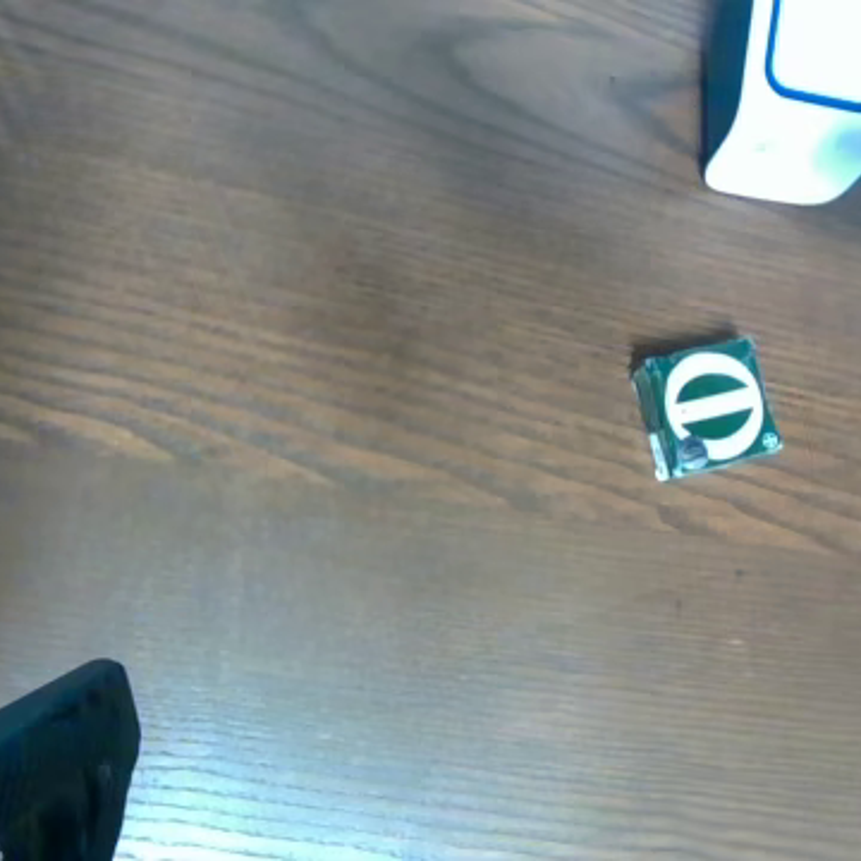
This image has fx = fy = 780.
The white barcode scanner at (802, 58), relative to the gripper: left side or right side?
right

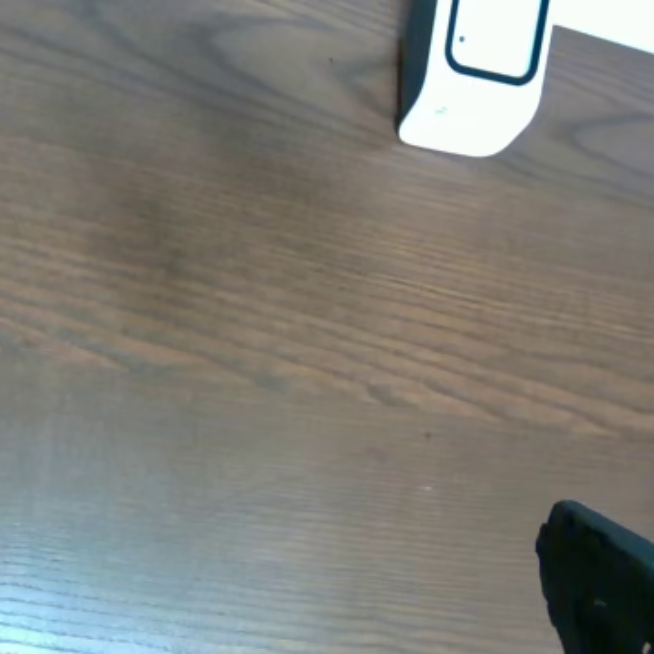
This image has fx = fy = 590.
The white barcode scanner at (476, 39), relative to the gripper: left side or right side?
right

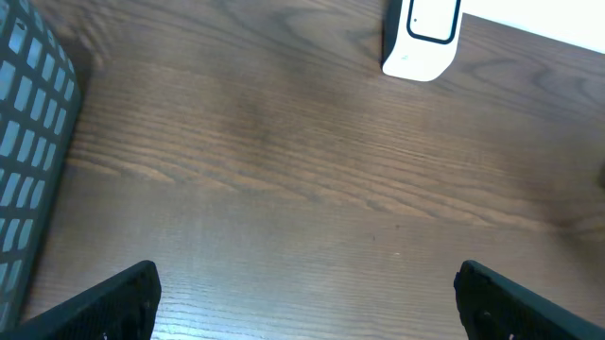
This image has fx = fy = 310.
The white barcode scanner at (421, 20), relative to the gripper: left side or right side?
right

